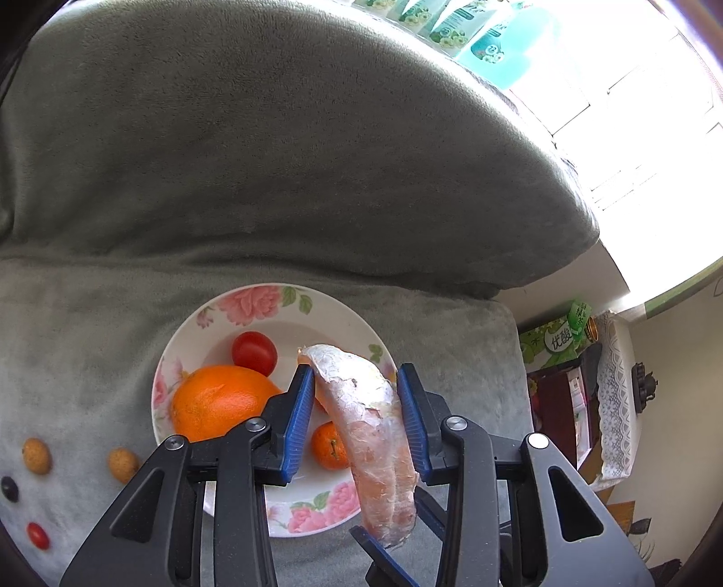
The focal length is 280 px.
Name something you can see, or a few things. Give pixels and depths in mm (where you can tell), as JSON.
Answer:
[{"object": "sofa backrest", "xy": [270, 157], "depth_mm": 143}, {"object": "red cherry tomato", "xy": [37, 535]}, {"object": "small tangerine", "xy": [327, 444], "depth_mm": 166}, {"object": "peeled pomelo segment", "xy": [370, 424], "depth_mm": 97}, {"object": "floral plate", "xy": [252, 306], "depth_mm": 185}, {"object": "dark grape", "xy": [9, 489]}]

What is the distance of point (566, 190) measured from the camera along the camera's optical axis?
18.7 cm

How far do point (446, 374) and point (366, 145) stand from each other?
9.12 inches

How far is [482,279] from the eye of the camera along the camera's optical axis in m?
0.33

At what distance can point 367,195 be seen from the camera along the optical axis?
0.18 meters

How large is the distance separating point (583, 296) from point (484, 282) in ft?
1.34

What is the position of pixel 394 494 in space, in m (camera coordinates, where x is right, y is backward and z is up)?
(0.015, -0.093, -0.079)

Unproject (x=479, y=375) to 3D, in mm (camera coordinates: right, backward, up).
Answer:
(145, -300, -89)

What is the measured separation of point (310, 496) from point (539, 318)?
0.70 metres

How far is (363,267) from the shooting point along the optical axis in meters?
0.27

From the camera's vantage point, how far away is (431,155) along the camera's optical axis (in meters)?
0.15

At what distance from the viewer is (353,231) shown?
0.22 metres

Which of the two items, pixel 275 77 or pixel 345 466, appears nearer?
pixel 275 77

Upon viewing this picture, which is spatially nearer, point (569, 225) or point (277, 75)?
point (277, 75)

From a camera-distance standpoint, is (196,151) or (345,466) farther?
(345,466)

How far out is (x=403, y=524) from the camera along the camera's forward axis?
87 mm

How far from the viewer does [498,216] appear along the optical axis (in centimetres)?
21.5

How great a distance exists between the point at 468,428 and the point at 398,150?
150 mm
